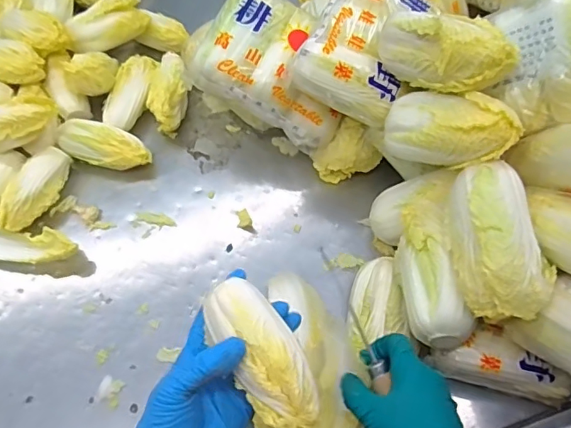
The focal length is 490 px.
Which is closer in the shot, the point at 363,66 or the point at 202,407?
the point at 202,407

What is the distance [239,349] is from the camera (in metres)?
0.363

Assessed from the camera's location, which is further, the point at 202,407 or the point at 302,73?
the point at 302,73

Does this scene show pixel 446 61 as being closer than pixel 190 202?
Yes

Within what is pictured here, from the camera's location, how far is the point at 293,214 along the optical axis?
62.6 centimetres

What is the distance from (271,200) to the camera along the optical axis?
63.7 cm

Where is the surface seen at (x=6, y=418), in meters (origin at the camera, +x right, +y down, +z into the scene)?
(-0.277, 0.205, 0.536)

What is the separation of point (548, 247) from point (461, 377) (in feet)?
0.514

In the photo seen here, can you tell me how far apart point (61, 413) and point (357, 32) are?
50.2 centimetres

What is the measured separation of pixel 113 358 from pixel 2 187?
24.9cm

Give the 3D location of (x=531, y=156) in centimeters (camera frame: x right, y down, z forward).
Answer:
(24.4, -5.7, 46.5)

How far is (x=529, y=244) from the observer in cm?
40.1

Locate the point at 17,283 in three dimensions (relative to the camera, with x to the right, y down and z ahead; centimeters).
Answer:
(-30.2, 7.9, 60.6)

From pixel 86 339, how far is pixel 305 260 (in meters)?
0.253

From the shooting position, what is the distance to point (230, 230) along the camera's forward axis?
0.618 meters

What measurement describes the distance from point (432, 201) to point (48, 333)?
0.439 m

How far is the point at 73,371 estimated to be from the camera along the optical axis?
0.550 metres

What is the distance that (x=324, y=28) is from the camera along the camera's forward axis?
54.1cm

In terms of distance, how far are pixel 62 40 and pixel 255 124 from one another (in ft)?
0.898

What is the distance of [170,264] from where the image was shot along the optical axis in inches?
23.88

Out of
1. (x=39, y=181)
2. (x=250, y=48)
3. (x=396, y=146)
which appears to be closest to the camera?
(x=396, y=146)

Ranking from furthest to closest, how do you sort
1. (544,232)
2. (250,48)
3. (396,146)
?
(250,48), (396,146), (544,232)

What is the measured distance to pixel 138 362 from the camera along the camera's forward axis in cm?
55.6
